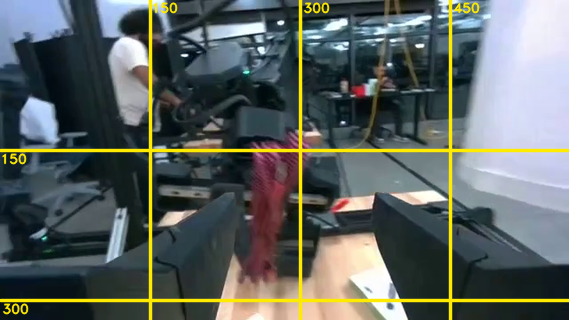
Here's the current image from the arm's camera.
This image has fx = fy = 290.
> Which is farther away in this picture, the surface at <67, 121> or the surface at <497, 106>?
surface at <67, 121>
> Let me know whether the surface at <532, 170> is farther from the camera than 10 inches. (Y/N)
N
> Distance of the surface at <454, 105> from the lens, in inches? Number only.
182.5
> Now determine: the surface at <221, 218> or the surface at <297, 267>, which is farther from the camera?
surface at <297, 267>
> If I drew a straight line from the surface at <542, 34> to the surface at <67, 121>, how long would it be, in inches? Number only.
159.0
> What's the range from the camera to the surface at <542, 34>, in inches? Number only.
7.2
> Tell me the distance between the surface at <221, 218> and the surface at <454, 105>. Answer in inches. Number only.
213.4
